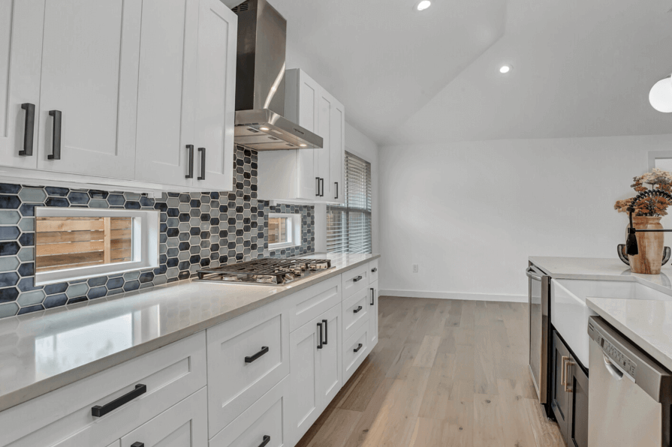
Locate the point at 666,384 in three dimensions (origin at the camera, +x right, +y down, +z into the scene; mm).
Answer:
(749, 365, 902)

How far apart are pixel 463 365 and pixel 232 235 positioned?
6.91 feet

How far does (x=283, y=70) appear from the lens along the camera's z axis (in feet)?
8.11

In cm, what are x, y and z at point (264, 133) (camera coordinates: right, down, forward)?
(-40, -51, 225)

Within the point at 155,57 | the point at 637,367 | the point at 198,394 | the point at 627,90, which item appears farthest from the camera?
the point at 627,90

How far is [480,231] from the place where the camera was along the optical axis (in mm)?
5736

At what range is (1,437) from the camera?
74 centimetres

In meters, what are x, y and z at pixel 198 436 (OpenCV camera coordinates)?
(-0.43, 0.67, 1.25)

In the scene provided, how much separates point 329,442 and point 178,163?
160cm

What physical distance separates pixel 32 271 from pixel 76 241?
227 mm

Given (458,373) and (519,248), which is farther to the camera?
(519,248)

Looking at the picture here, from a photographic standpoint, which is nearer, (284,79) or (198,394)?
(198,394)

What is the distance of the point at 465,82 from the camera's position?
4676mm

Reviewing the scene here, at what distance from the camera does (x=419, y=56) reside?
3683 millimetres

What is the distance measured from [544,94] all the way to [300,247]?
350cm

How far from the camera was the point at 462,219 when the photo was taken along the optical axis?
5.82 meters

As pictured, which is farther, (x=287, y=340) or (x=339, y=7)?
(x=339, y=7)

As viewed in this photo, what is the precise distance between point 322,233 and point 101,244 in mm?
2413

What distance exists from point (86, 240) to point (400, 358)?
2.56 m

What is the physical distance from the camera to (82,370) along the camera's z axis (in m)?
0.87

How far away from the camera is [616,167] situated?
17.3 feet

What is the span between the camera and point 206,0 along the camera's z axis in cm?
176

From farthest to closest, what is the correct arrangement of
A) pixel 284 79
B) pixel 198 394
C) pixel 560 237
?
1. pixel 560 237
2. pixel 284 79
3. pixel 198 394
